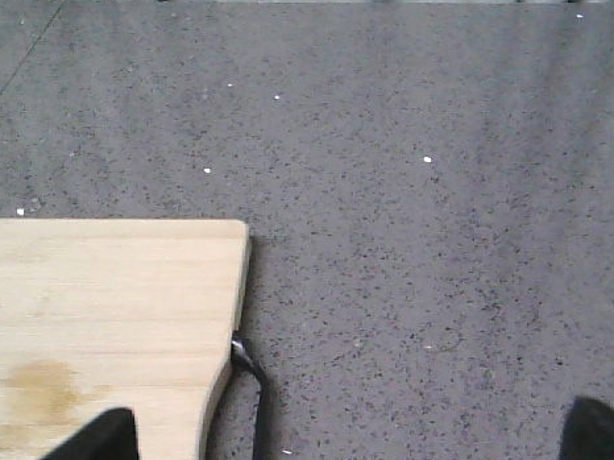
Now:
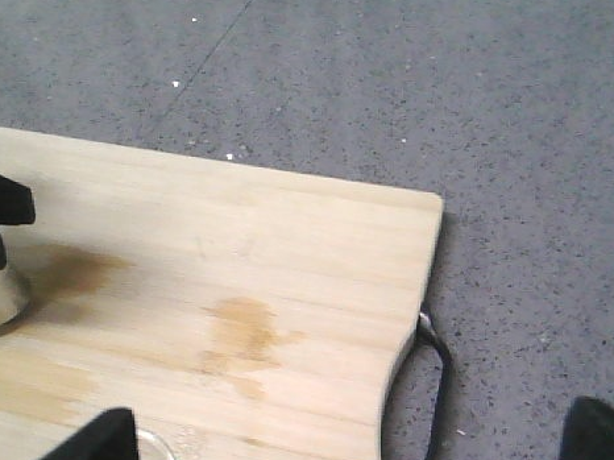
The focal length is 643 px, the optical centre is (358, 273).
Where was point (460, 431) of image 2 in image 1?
[285, 451]
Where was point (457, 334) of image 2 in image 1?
[276, 354]
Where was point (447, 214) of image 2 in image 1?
[256, 237]
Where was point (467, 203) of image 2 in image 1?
[275, 224]
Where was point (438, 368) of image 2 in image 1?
[258, 393]
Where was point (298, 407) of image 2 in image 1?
out of view
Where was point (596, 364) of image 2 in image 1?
[406, 358]
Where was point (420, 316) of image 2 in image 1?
[233, 345]
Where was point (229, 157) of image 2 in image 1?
[20, 213]
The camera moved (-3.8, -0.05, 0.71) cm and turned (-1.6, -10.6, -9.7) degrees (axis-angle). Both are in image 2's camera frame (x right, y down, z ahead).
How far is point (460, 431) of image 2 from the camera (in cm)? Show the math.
Match in image 1: (285, 451)
Lens distortion: small
Corrected for the turn = (285, 451) rotated by (1.6, 10.6, 9.7) degrees = (377, 426)
Disparity in x = 377 − 460 = -83 px
Pixels from centre = 377 − 358 = 19 px
Depth = (focal length × move right − pixels from centre × move ahead) / disparity = (643 × (-3.8) − 19 × 0.71) / (-83) = (-2443.4 − 13.49) / (-83) = -2456.89 / (-83) = 29.6 cm
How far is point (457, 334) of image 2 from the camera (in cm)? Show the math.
Match in image 1: (276, 354)
Lens distortion: small
Corrected for the turn = (276, 354) rotated by (1.6, 10.6, 9.7) degrees = (384, 330)
Disparity in x = 384 − 457 = -73 px
Pixels from centre = 384 − 358 = 26 px
Depth = (focal length × move right − pixels from centre × move ahead) / disparity = (643 × (-3.8) − 26 × 0.71) / (-73) = (-2443.4 − 18.46) / (-73) = -2461.86 / (-73) = 33.7 cm
